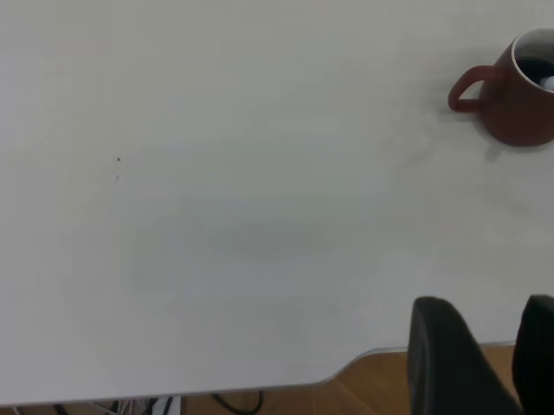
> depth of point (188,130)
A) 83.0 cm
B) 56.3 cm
B)
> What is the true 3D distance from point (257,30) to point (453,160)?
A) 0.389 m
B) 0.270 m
B)
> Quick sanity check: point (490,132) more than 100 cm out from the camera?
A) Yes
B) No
B)
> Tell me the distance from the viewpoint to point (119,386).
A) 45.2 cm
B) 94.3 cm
A)
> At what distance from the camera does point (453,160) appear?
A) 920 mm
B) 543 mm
B)
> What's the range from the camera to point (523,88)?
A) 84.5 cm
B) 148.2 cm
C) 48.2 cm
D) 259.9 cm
C)
